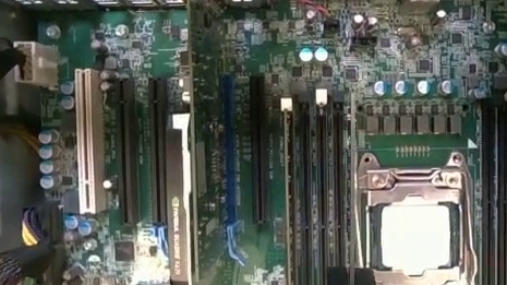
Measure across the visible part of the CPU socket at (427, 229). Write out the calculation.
Physical span ≈ 6.9 cm
Edge pixels: (363, 232), (472, 228)
Apparent span = √((472 − 363)² + (232 − 228)²) = 109 px
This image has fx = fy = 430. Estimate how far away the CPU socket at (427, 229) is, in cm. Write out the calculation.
Distance = focal length × physical span / apparent span = 430 × 6.9 / 109 = 27.2 cm
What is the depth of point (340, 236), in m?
0.269
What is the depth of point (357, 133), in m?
0.270
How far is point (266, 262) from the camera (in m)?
0.272
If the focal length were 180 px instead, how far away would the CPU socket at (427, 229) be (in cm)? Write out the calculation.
Distance = focal length × physical span / apparent span = 180 × 6.9 / 109 = 11.4 cm
